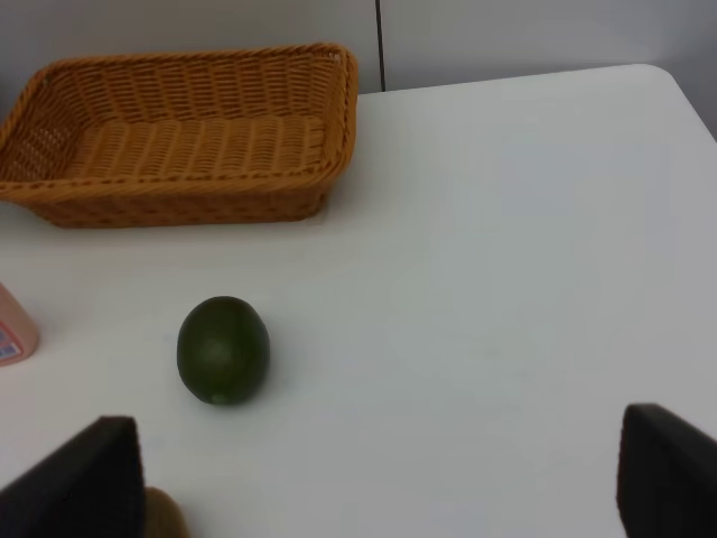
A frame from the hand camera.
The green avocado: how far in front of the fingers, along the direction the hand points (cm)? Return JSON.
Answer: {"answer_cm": 26.2}
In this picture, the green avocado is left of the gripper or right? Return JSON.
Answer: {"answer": "left"}
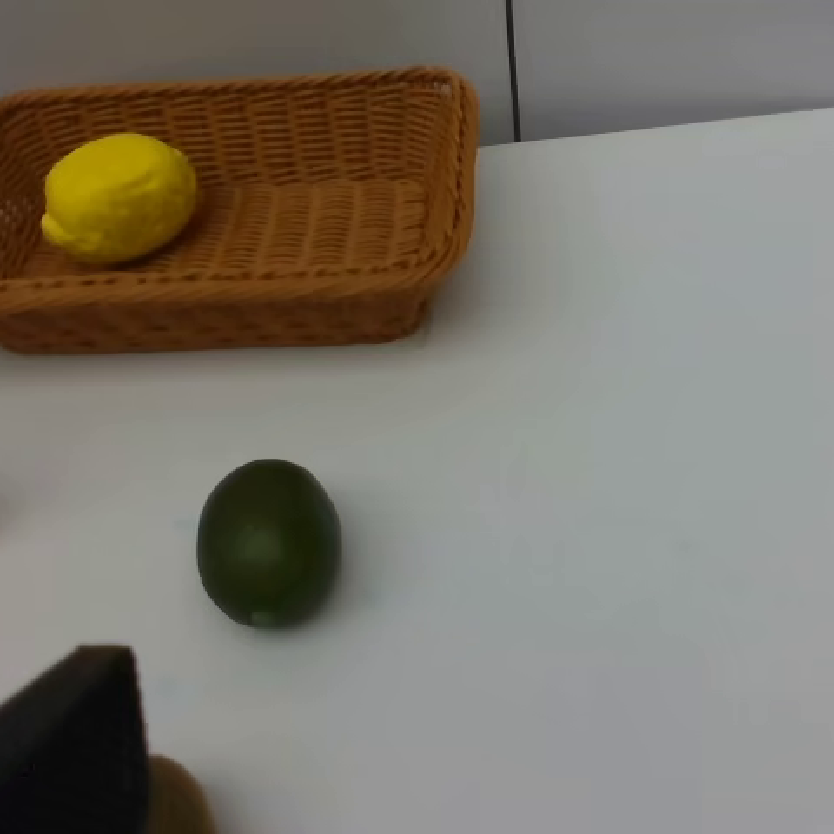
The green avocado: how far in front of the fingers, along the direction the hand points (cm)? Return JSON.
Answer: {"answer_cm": 26.2}
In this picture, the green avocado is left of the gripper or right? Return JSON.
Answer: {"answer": "left"}
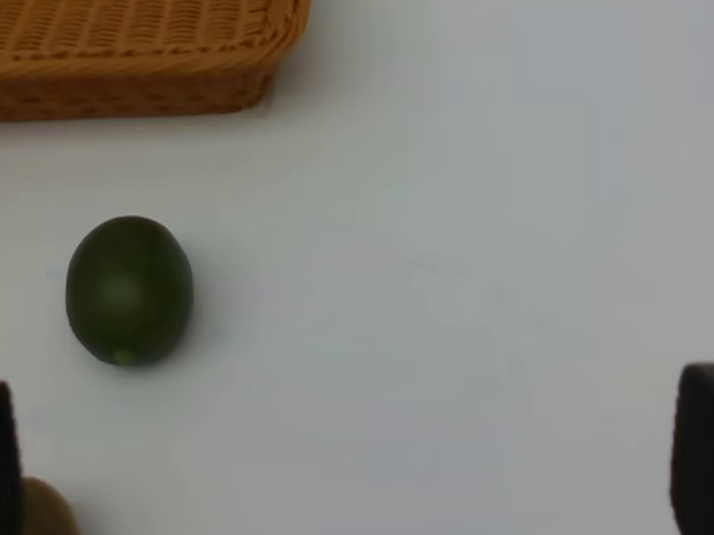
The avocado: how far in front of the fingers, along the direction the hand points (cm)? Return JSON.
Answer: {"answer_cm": 26.2}
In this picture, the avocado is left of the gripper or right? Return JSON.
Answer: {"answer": "left"}
